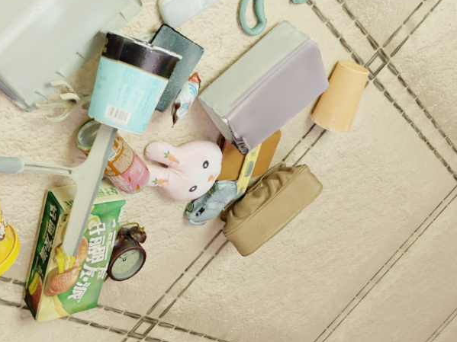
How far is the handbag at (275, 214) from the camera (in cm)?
132.0
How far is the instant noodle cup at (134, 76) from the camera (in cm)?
93.8
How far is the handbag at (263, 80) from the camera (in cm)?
115.3
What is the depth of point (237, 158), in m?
1.257
